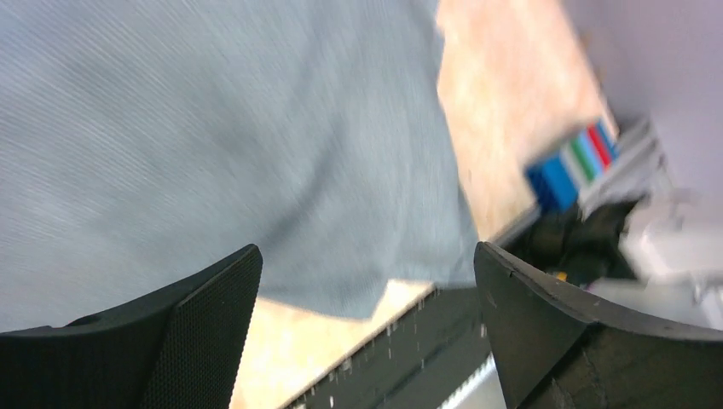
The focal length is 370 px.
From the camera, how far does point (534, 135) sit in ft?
1.657

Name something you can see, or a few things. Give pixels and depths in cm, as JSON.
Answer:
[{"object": "coloured blocks", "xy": [569, 158], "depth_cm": 48.3}]

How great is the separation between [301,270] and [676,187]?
675mm

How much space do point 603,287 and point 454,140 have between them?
31.9 cm

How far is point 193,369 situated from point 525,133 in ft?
1.646

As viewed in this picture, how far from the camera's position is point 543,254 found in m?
0.444

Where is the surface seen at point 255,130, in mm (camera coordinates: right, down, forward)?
(-59, -38, 192)

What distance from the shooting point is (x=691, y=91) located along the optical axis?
0.530 m

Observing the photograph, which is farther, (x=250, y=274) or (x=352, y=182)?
(x=352, y=182)

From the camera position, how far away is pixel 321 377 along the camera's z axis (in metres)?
0.379

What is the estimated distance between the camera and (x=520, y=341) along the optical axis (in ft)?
0.343

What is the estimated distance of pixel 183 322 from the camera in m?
0.087

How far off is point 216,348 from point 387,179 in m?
0.148

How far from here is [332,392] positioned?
1.245 feet

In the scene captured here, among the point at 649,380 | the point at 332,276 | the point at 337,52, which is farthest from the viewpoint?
the point at 332,276

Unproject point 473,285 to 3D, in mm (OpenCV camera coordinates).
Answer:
(130, 99, 450)

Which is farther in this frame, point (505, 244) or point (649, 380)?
point (505, 244)

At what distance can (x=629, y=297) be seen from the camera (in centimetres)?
55.1
